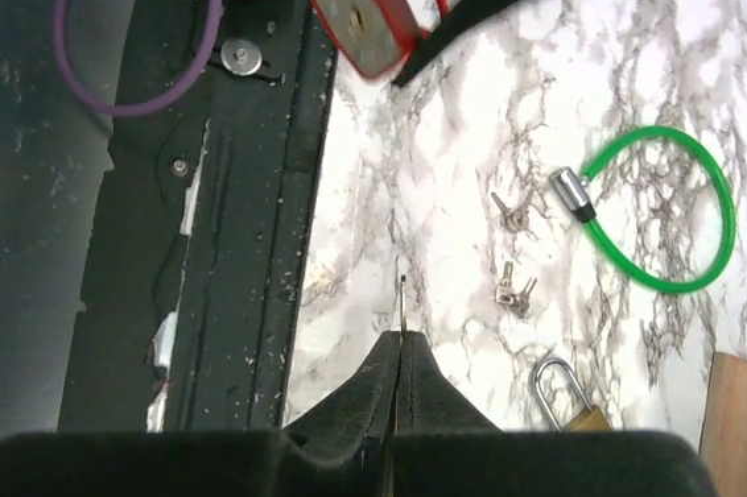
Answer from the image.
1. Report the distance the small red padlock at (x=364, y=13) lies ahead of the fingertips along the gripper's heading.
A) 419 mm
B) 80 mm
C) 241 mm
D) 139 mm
B
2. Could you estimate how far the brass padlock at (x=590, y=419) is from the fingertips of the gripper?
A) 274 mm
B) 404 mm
B
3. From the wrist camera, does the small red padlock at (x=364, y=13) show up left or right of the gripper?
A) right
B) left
B
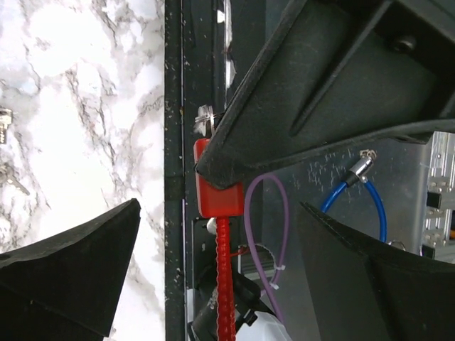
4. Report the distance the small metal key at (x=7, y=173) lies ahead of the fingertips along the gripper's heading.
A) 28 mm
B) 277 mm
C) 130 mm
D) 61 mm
C
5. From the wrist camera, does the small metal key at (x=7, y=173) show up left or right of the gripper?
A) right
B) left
B
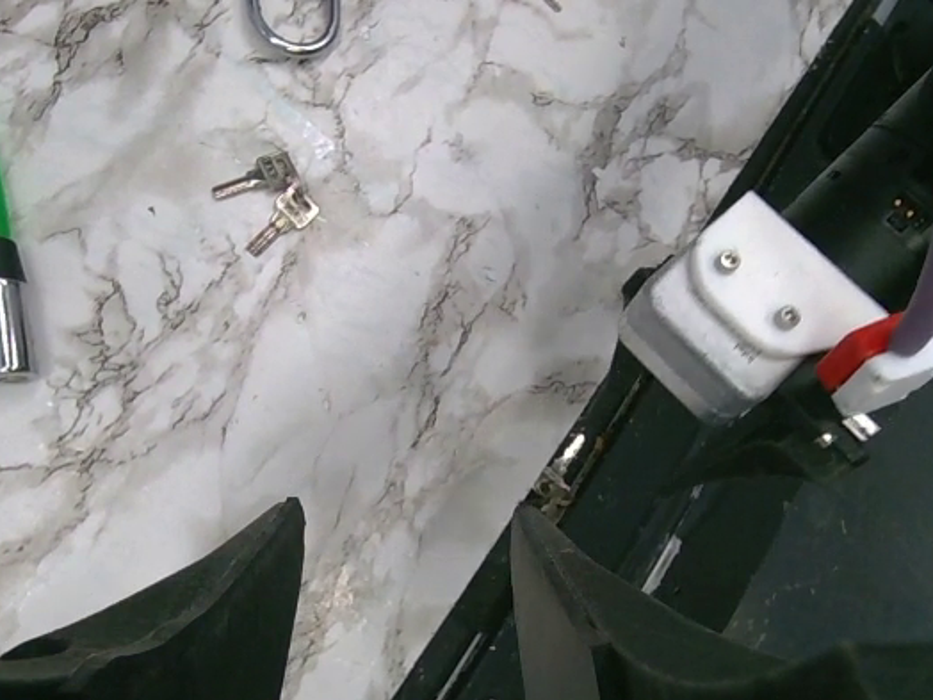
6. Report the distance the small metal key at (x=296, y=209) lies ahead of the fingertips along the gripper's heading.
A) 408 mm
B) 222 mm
B
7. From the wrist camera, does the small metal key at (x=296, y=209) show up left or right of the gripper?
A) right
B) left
B
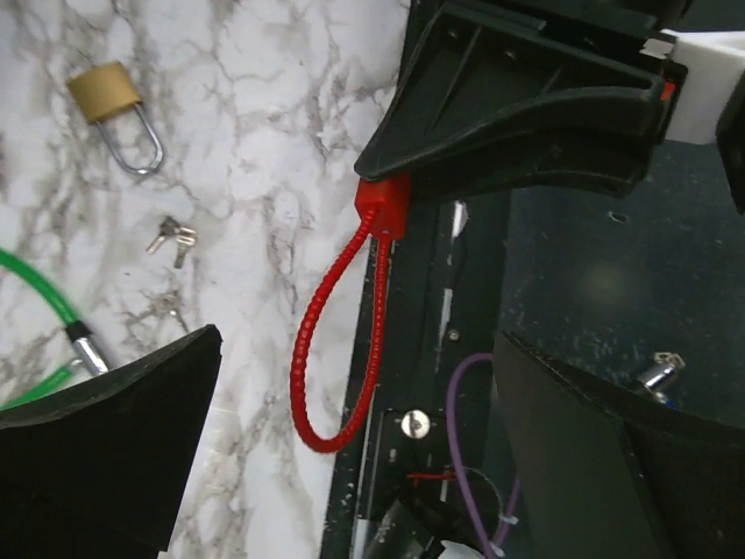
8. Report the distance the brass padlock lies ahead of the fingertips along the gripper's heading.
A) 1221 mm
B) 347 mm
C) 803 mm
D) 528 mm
B
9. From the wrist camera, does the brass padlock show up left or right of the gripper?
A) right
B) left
B
